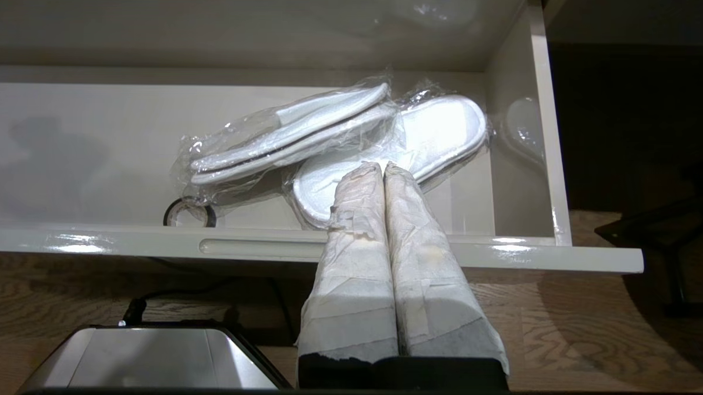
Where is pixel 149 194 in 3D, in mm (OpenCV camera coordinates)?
(-278, -4, 514)

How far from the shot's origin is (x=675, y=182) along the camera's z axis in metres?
0.939

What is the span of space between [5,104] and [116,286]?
47.7cm

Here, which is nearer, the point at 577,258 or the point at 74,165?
the point at 577,258

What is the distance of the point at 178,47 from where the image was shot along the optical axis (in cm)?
52.4

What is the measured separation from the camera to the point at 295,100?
55.5cm

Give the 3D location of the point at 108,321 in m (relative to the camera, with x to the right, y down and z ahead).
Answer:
(-0.561, 0.287, 0.858)

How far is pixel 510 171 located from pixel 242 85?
393mm

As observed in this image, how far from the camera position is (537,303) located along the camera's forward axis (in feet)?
2.822

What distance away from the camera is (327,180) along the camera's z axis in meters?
0.468

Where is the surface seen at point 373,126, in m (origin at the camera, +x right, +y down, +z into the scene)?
(0.026, -0.084, 0.453)

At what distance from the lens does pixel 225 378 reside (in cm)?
58.2

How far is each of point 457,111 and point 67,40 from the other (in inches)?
21.34

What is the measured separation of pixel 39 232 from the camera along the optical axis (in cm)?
31.5

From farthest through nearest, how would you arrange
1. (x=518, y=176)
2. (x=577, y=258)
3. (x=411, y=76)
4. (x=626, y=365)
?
(x=626, y=365) > (x=411, y=76) > (x=518, y=176) > (x=577, y=258)

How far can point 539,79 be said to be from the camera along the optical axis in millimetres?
385

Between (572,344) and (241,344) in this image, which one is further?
(572,344)

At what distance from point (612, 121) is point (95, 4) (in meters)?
1.125

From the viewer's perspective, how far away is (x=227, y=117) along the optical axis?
54.6 centimetres

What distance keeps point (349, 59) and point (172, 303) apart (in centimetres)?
68.6

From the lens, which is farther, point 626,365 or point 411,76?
point 626,365

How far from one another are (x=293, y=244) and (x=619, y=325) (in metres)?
0.901

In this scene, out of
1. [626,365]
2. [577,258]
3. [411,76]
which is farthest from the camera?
[626,365]
